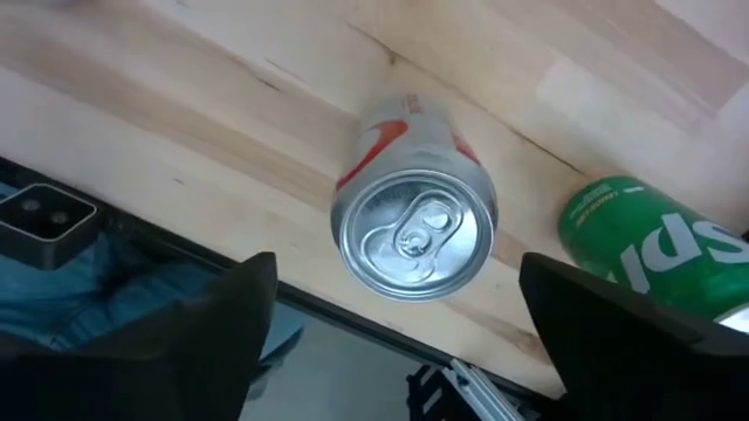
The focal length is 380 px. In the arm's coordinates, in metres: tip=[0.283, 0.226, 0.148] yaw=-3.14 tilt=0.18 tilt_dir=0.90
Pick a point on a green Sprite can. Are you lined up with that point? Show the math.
Green Sprite can: at (636, 237)
Where the gripper would land: (411, 224)
Offset right in the image ≈ 0.111 m
Offset up in the image ≈ -0.033 m
Image right, in the arm's axes = (cos(yaw), sin(yaw)) = (cos(-3.14), sin(-3.14)) = (-1.000, -0.002)
Image up, in the arm's axes = (-sin(yaw), cos(yaw)) = (0.002, -1.000)
Move = offset right × image right + offset up × image up = 0.111 × (-1.000, -0.002) + (-0.033) × (0.002, -1.000) = (-0.111, 0.033) m
Goal = tip + move = (0.283, 0.226) + (-0.111, 0.033) = (0.172, 0.259) m
Distance to move = √((-0.111)² + 0.033²) = 0.116 m
Lined up (within 0.02 m)? 0.116 ≥ 0.02, so no
